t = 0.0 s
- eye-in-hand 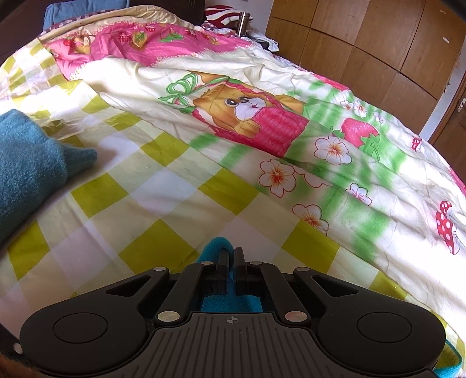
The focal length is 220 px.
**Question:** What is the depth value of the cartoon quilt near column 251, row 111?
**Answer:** Approx. 33.2cm

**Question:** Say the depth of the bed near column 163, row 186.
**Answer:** Approx. 24.1cm

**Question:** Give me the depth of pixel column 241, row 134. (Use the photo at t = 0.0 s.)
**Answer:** Approx. 33.1cm

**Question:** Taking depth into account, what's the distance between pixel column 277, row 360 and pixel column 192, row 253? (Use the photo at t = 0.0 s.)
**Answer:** Approx. 16.4cm

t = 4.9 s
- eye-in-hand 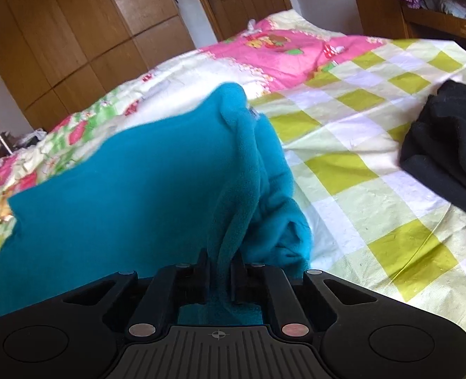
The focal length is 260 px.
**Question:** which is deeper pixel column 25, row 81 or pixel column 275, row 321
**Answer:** Pixel column 25, row 81

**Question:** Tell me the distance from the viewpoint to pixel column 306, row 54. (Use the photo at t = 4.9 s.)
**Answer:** Approx. 46.4cm

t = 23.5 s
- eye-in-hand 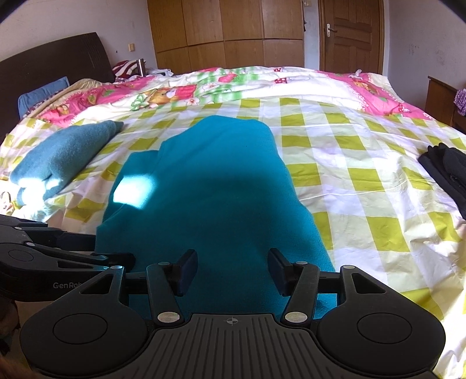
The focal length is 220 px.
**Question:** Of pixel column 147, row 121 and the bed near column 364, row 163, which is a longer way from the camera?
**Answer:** Pixel column 147, row 121

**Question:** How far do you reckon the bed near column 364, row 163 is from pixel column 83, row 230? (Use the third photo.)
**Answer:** Approx. 45.9cm

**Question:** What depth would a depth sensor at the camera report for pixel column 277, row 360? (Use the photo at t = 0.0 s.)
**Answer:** Approx. 4.0cm

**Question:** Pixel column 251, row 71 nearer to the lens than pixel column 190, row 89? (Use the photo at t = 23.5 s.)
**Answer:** Nope

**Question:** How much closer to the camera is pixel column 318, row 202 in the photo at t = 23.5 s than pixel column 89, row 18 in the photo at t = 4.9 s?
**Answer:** 125.5cm

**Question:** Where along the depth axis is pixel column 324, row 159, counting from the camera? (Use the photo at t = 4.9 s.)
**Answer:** Approx. 25.4cm

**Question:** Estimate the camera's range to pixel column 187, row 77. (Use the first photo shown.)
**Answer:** Approx. 37.3cm

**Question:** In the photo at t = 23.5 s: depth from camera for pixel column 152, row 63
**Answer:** Approx. 205.7cm

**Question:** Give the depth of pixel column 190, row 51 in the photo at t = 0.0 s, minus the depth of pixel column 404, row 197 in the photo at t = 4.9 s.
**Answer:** 42.3cm

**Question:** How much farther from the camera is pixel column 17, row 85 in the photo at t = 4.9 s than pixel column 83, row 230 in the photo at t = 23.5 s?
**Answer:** 136.8cm

